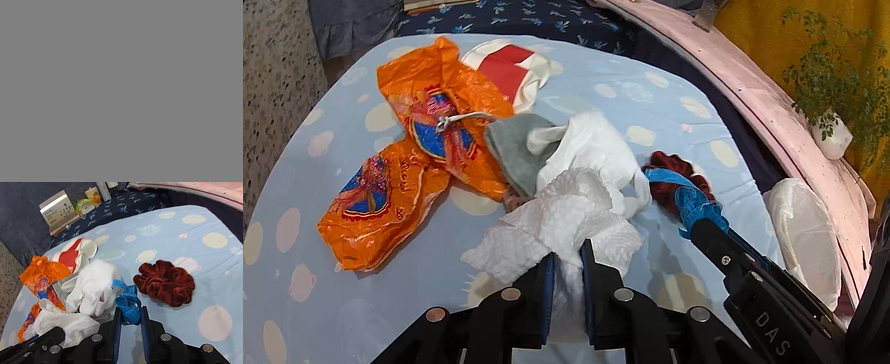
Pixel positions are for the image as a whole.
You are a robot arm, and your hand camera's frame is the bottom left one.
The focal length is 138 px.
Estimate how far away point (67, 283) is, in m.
0.220
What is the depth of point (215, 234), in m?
0.243
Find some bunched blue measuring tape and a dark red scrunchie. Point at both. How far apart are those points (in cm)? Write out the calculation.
Bunched blue measuring tape: at (129, 306), depth ≈ 11.9 cm
Dark red scrunchie: at (165, 283), depth ≈ 16.9 cm
Difference across the image ≈ 4.8 cm
Depth difference = 16.9 - 11.9 = 5.0 cm
Straight-line distance = sqrt(difference across the image^2 + depth difference^2) = sqrt(4.8^2 + 5.0^2) = 6.9 cm
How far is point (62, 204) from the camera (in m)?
0.734
